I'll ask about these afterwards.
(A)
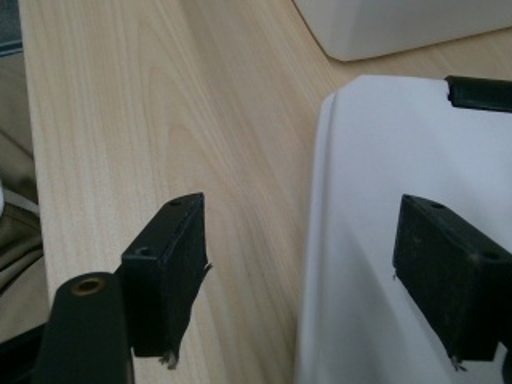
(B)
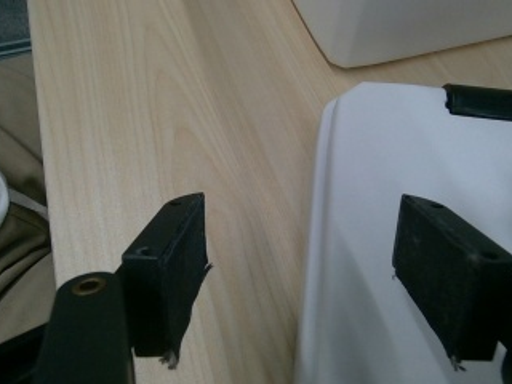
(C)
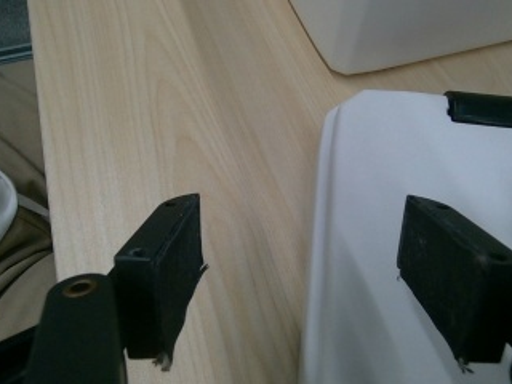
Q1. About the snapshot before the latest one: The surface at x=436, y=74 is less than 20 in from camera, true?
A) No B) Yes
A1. B

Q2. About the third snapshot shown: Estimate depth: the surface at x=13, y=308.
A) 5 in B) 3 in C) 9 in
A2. C

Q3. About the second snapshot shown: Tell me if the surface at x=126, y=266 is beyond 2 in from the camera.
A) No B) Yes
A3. B

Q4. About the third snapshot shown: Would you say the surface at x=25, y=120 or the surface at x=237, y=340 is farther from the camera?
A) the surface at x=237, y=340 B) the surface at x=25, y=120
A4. B

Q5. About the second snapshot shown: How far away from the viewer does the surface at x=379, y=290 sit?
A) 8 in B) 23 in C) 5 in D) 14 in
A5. C

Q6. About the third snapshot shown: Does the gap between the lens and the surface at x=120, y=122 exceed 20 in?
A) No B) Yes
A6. A

